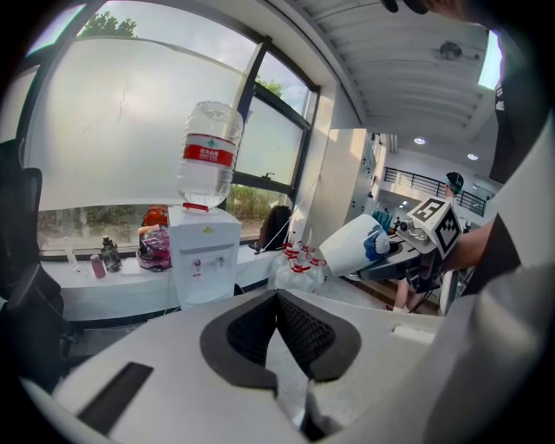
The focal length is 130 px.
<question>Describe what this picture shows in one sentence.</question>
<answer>A fisheye view past a dark two-fingered gripper into a bright room with large windows, a white water dispenser with a big bottle on top, and a person off to the right.</answer>
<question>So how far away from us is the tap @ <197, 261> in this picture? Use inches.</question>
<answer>19.5 inches</answer>
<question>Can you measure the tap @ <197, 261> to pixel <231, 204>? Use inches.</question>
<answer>32.3 inches</answer>
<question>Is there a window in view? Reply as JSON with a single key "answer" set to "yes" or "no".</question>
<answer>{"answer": "yes"}</answer>
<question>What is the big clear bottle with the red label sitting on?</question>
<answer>It's on top of the white water dispenser.</answer>
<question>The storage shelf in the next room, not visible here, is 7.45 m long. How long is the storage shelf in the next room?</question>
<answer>7.45 m</answer>
